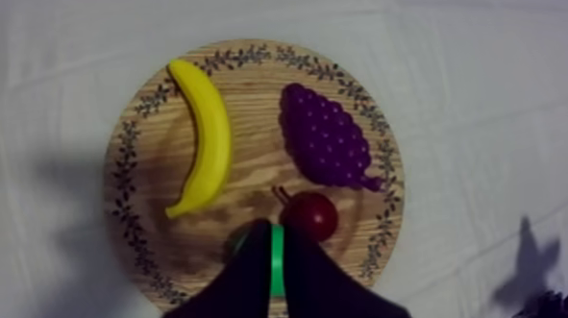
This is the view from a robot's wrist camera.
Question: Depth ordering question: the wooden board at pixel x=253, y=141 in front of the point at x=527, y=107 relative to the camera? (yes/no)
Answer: yes

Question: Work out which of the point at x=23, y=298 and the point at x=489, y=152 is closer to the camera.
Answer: the point at x=23, y=298

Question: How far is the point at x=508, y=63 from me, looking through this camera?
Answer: roughly 514mm

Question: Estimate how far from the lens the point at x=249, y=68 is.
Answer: roughly 401mm

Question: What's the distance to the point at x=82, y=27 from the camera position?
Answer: roughly 374mm

